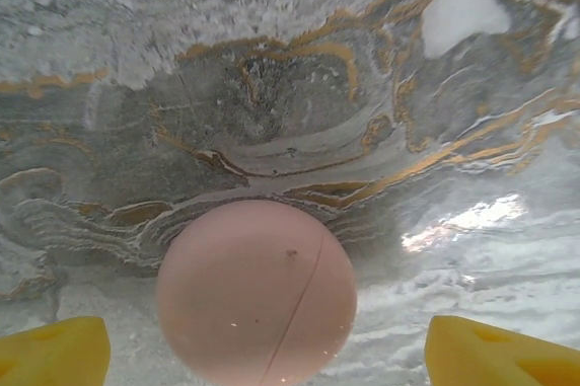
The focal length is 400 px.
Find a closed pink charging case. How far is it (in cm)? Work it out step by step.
Location: (256, 295)
Edge pixels: (157, 295), (356, 295)
Size in the image = 356 - 157 = 199 px
True size: about 4.8 cm
Distance = focal length * true size / size in the image = 400 * 4.8 / 199 = 9.6 cm
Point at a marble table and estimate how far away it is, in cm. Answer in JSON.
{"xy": [235, 67], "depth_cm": 9.6}
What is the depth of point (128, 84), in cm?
9.6
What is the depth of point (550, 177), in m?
0.108
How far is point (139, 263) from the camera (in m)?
0.108
